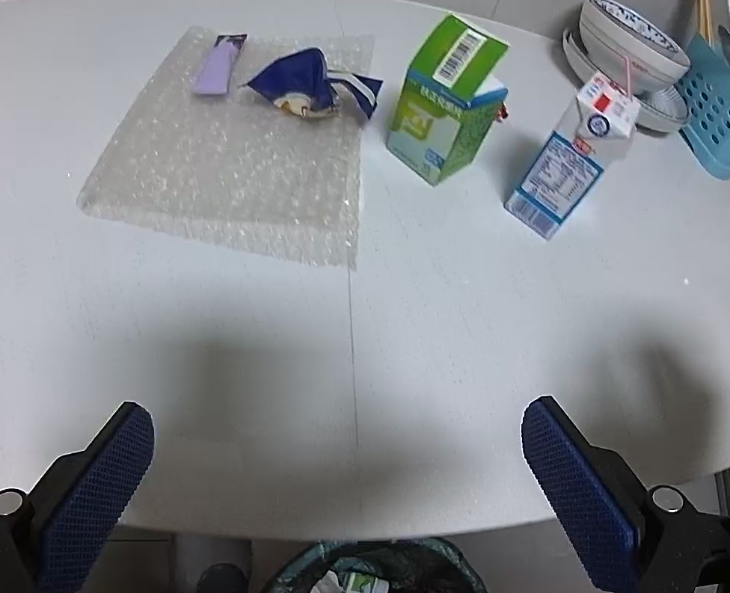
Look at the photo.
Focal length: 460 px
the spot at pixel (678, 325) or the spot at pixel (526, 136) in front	the spot at pixel (678, 325)
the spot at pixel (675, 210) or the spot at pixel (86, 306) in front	the spot at pixel (86, 306)
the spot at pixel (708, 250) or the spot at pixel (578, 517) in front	the spot at pixel (578, 517)
